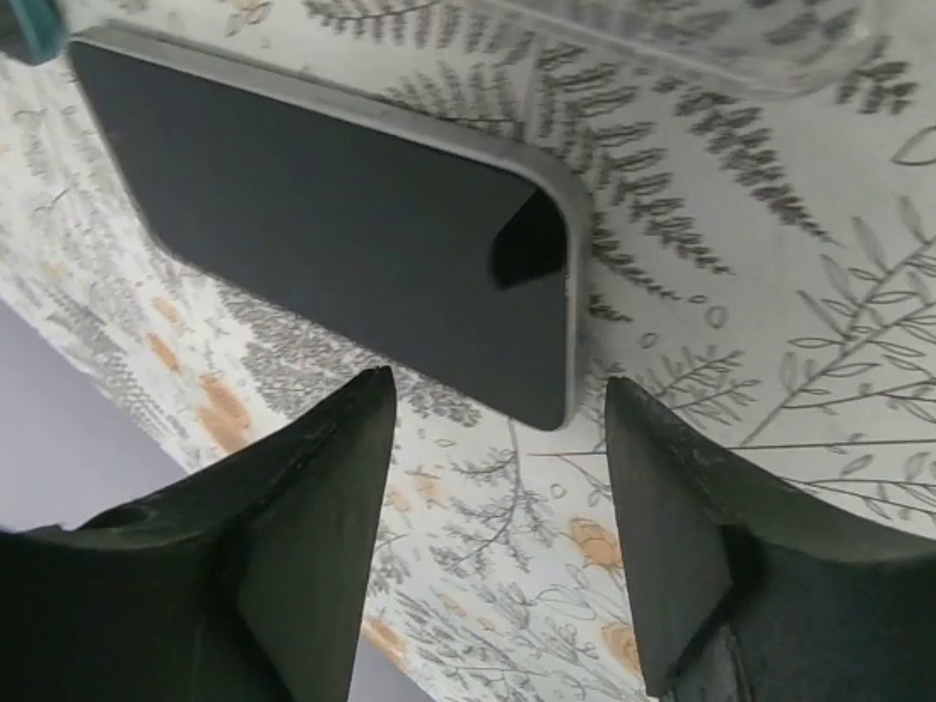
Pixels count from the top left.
The lateral offset of the phone at column 383, row 219 from the gripper fingertips is 2.2 cm left.
To be level with the phone at column 383, row 219, the gripper must still advance 3.1 cm.
